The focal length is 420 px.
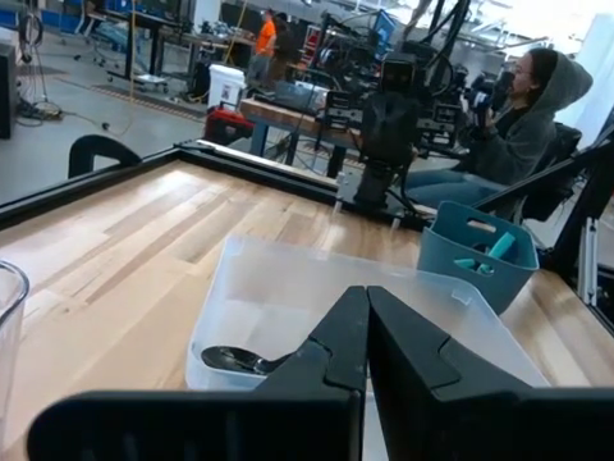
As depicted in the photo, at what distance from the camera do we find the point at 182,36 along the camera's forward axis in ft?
14.934

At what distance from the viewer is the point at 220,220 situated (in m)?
0.581

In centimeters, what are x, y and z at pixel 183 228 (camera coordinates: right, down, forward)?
(-15.5, -0.2, 53.4)

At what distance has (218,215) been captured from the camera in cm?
59.7

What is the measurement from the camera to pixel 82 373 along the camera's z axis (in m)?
0.296

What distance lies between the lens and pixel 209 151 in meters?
0.824

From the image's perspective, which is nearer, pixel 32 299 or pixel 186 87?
pixel 32 299

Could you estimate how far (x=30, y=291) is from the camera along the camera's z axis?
0.359m

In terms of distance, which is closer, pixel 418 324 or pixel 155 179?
pixel 418 324

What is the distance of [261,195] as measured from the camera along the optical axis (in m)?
0.716

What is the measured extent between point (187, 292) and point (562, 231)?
2.117ft

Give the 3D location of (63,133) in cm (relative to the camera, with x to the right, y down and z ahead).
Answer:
(-195.6, -77.7, 342.7)

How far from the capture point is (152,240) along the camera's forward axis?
1.599ft

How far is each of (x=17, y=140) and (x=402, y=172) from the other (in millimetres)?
3329

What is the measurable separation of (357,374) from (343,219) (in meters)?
0.648

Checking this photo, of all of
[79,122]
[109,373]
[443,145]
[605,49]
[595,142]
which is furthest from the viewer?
[605,49]

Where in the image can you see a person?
[519,122]

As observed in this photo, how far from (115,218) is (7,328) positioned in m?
0.219
